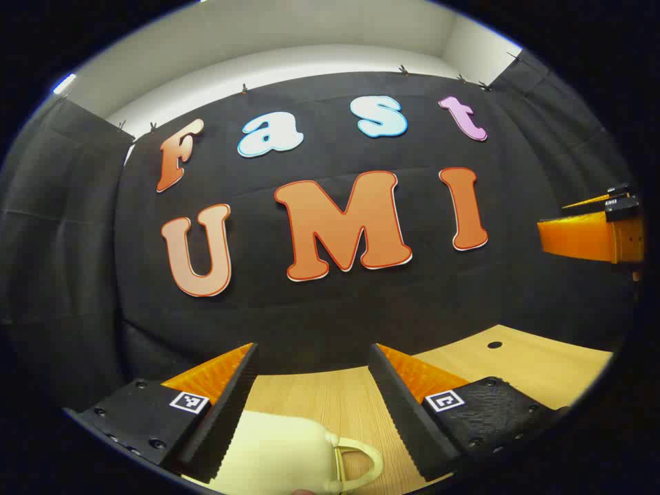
camera to the surface at <429, 322> distance pls
Answer in metres.
0.667 m.
I wonder if the surface at <220, 384> is further away from the camera than the surface at <417, 228>.
No.
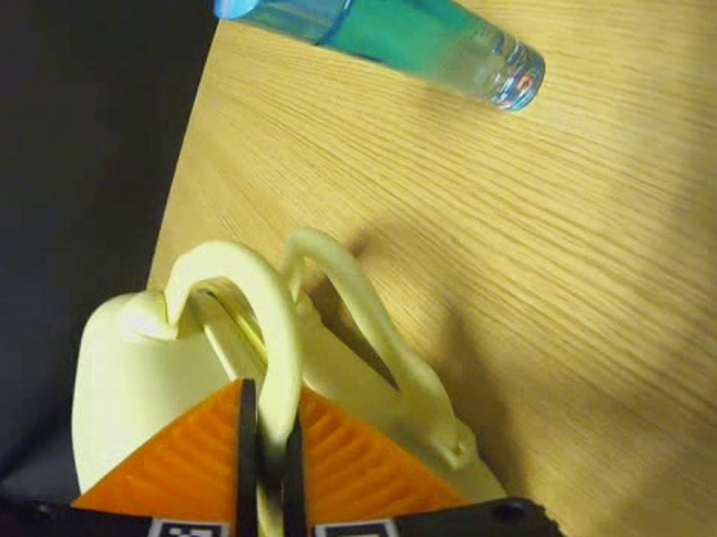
camera to the surface at <63, 208> distance pls
Answer in metres.
0.515 m.
I wonder if the surface at <45, 213> is further away from the camera than the surface at <222, 423>.
Yes.
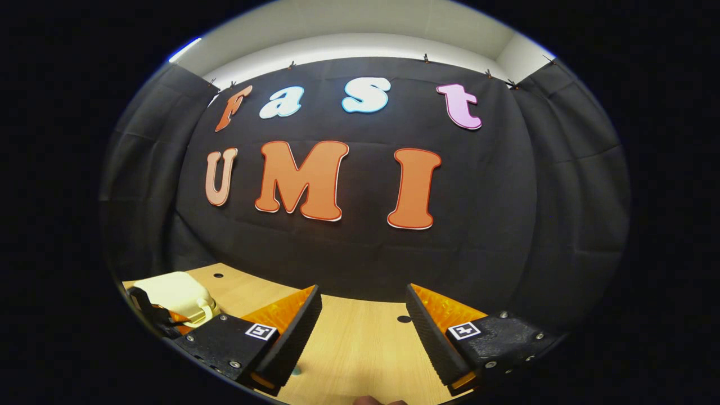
camera to the surface at <277, 201> distance pls
Answer in metres.
0.631 m.
I wonder if the surface at <352, 332> is further away from the camera than the surface at <354, 275>.
No.
